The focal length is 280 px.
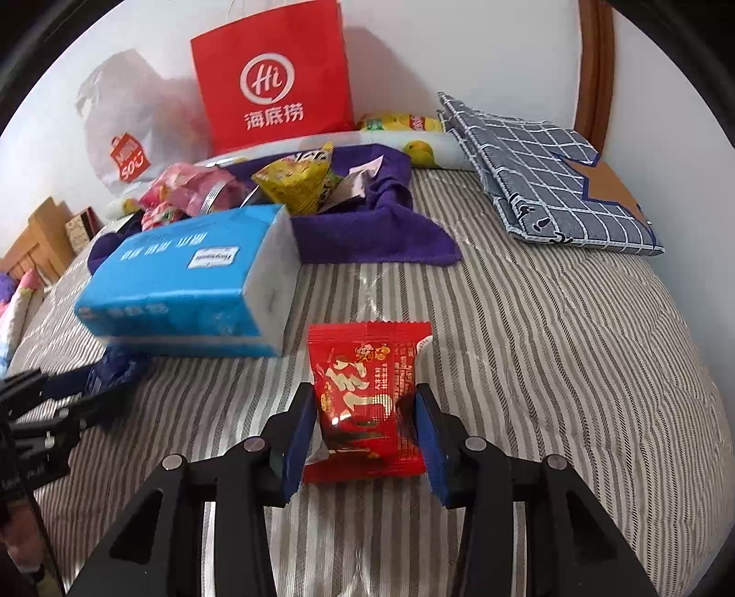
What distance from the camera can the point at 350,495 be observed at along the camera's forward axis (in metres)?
0.104

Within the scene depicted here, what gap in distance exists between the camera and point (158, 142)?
0.303 m

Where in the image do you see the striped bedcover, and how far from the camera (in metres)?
(551, 367), 0.139 metres

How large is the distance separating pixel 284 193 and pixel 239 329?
114 mm

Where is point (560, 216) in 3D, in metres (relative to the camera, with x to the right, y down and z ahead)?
(0.184, -0.096, 0.203)

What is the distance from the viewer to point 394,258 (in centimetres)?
20.3

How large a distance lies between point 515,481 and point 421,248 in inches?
6.65

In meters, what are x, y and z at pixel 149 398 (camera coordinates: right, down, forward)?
(-0.136, 0.050, 0.136)

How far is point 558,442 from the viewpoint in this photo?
0.357 feet

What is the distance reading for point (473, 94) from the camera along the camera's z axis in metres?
0.363

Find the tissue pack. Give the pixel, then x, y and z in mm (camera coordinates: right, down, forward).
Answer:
[183,285], at (-87, -16, 116)

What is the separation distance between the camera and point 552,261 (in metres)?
0.202

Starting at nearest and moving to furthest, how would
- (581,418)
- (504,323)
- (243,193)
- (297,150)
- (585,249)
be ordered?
(581,418) → (504,323) → (585,249) → (243,193) → (297,150)

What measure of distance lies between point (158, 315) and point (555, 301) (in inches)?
10.02

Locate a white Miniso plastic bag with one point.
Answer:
(123, 137)

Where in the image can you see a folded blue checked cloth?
(551, 174)

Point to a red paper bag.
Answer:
(271,82)

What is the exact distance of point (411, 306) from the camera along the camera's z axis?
176 millimetres

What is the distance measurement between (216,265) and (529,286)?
20.3 centimetres

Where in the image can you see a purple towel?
[367,229]

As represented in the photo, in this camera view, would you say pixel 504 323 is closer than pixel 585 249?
Yes

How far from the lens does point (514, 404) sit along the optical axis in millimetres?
127

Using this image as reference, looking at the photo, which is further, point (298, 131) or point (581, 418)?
point (298, 131)
